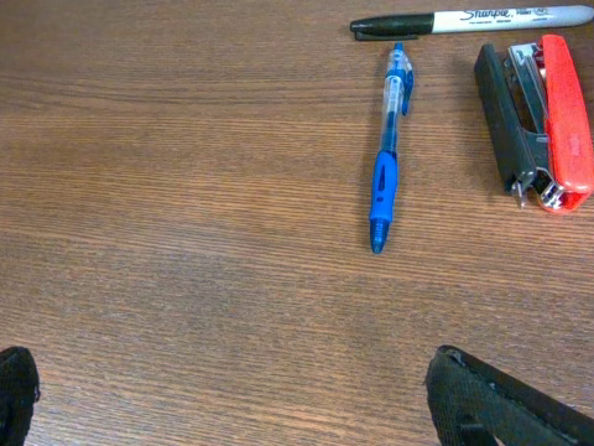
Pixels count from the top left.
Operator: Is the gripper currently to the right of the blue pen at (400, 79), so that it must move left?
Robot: No.
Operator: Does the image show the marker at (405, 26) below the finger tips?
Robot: No.
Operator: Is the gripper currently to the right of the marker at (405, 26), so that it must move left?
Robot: No.
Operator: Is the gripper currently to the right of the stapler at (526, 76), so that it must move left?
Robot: No.
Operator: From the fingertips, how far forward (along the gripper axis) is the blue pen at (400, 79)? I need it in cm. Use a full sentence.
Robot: Along where the gripper points, the separation between its tips and the blue pen at (400, 79) is 17.7 cm.
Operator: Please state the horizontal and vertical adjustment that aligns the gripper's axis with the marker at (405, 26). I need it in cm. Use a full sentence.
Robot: Aligning the claw with the marker at (405, 26) in the end effector's frame takes 10.7 cm right and 7.3 cm up.
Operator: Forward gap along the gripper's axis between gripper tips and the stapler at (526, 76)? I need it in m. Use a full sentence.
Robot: Measured along the approach axis, the fingertips are short of the stapler at (526, 76) by 0.150 m.
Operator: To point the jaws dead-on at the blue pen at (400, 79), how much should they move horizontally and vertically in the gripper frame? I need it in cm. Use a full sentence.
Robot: The alignment correction needed for the blue pen at (400, 79) in gripper coordinates is 9.5 cm right and 4.5 cm up.
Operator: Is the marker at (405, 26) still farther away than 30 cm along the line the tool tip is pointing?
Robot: No.
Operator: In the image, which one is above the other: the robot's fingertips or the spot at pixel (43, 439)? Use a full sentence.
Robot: In the image, the robot's fingertips are above the spot at pixel (43, 439).
